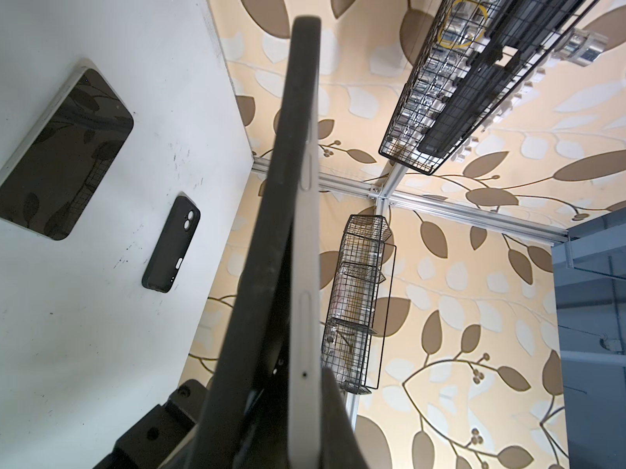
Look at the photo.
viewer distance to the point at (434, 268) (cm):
76.6
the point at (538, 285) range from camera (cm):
77.3
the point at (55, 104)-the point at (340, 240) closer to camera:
point at (55, 104)
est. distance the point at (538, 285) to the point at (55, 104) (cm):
105.7
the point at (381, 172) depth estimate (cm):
74.3
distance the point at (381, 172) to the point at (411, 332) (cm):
41.4
